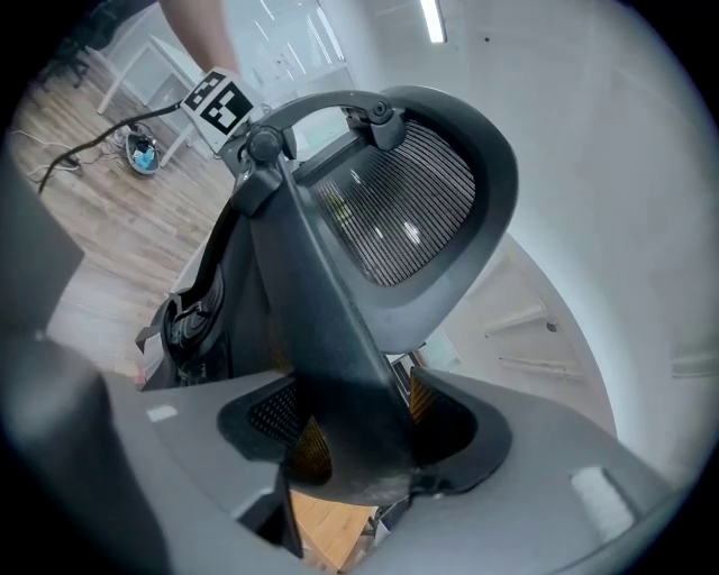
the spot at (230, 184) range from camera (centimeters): 203
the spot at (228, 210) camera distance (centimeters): 29
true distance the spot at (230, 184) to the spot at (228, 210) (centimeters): 281
